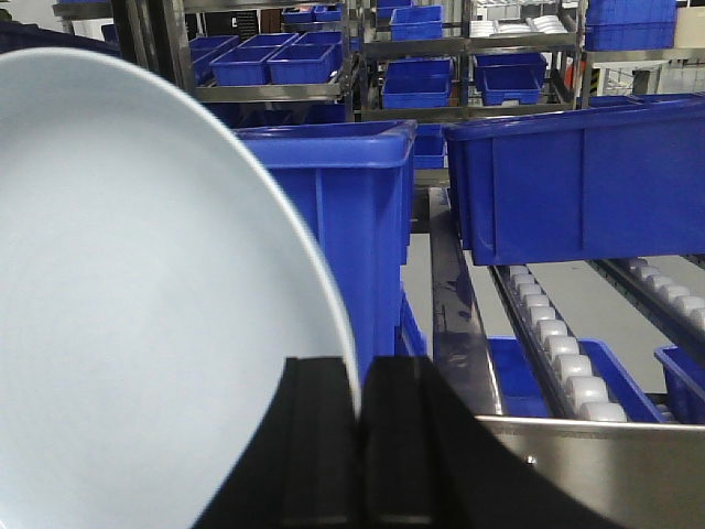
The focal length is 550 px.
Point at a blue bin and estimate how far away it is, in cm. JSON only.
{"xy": [593, 182], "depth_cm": 64.4}
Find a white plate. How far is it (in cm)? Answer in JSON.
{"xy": [165, 278], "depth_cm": 15.5}
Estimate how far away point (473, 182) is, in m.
0.671
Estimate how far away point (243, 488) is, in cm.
7.6
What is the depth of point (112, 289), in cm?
15.9
